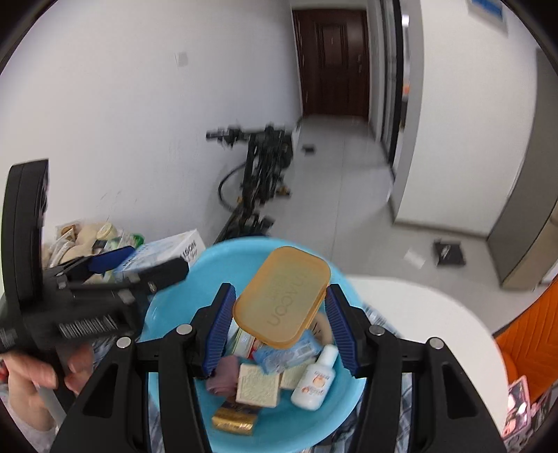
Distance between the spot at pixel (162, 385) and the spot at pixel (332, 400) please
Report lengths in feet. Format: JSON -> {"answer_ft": 0.7}
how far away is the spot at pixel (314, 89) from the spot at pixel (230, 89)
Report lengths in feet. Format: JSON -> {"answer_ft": 8.2}
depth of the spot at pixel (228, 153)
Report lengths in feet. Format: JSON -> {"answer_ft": 4.8}
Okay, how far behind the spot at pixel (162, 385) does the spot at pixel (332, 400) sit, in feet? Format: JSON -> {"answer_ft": 0.5}
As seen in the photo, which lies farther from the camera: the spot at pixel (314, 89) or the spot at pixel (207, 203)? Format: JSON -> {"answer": "spot at pixel (314, 89)"}
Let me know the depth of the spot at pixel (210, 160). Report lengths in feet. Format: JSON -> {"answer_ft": 4.2}
